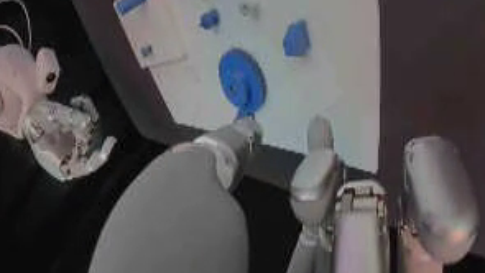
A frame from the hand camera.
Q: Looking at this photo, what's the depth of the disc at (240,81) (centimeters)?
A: 21.9
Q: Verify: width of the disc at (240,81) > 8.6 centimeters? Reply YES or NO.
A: NO
